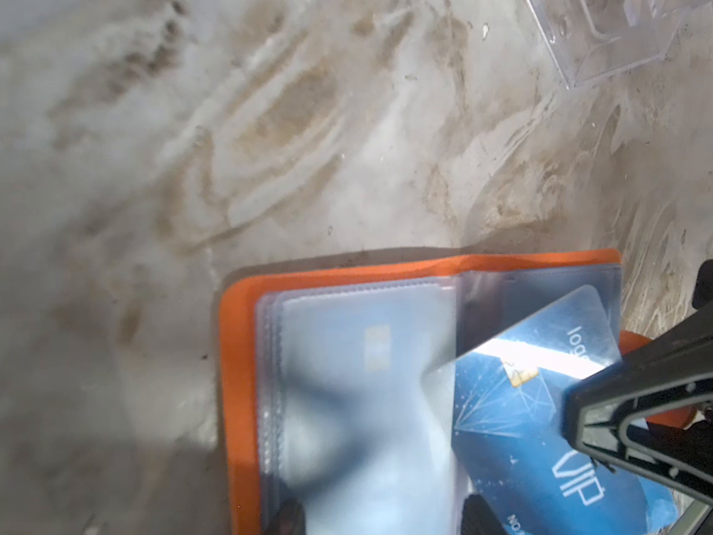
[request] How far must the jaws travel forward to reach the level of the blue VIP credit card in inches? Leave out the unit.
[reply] 1.2
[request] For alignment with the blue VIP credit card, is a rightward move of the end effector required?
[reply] Yes
